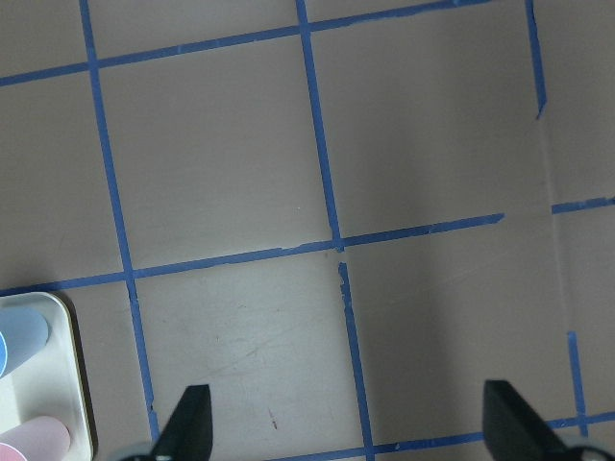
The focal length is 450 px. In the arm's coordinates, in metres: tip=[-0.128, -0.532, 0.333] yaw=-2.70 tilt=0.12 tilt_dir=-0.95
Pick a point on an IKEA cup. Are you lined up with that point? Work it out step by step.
IKEA cup: pixel (24, 328)
Going straight down, the gripper lands at: (330, 284)
Gap right in the image ≈ -0.320 m
Gap up in the image ≈ -0.037 m
Image right, in the arm's axes = (cos(yaw), sin(yaw)) = (cos(-2.70), sin(-2.70)) = (-0.904, -0.427)
Image up, in the arm's axes = (-sin(yaw), cos(yaw)) = (0.427, -0.904)
Move = gap right × image right + gap up × image up = -0.320 × (-0.904, -0.427) + (-0.037) × (0.427, -0.904) = (0.273, 0.170) m
Goal = tip + move = (-0.128, -0.532) + (0.273, 0.170) = (0.145, -0.362) m
Length of the move = √(0.273² + 0.170²) = 0.322 m
Lined up (within 0.02 m)? 0.322 ≥ 0.02, so no
